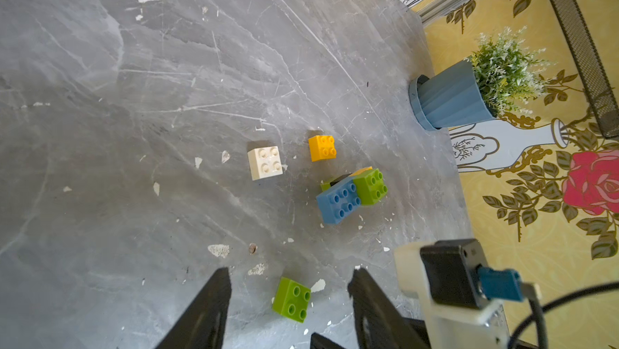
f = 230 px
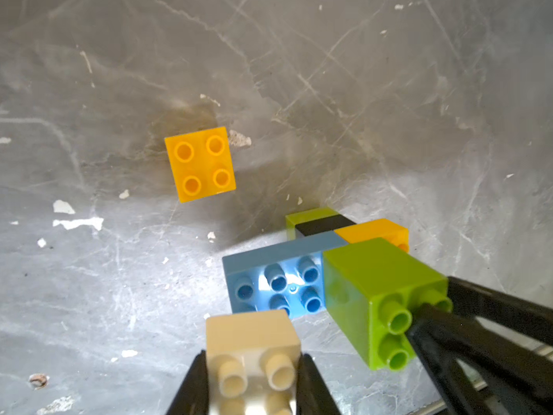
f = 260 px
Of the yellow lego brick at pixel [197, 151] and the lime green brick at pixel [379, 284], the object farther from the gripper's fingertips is the yellow lego brick.
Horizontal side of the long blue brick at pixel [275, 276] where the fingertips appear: left
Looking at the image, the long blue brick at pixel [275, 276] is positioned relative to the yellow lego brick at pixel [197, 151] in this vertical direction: down.
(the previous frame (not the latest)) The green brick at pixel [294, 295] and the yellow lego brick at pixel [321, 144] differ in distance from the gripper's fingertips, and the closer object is the green brick.
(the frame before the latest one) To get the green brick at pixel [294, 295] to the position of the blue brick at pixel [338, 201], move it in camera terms 4.9 centimetres right, 9.2 centimetres up and 1.0 centimetres forward.
